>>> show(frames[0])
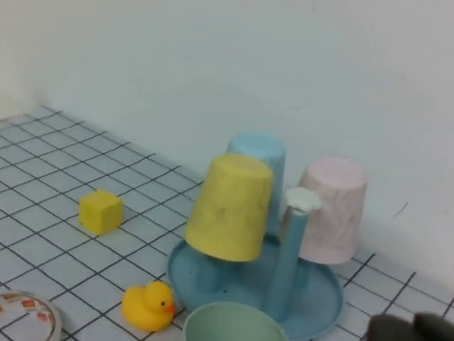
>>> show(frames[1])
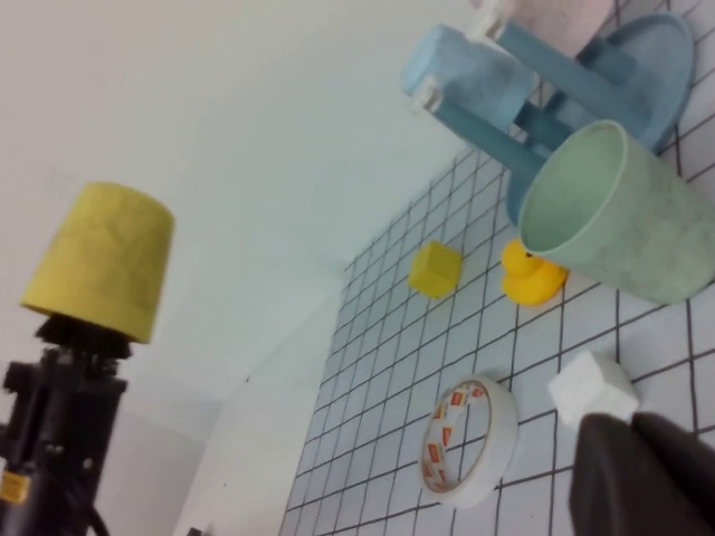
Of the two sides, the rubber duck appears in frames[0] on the left.
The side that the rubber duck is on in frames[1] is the right.
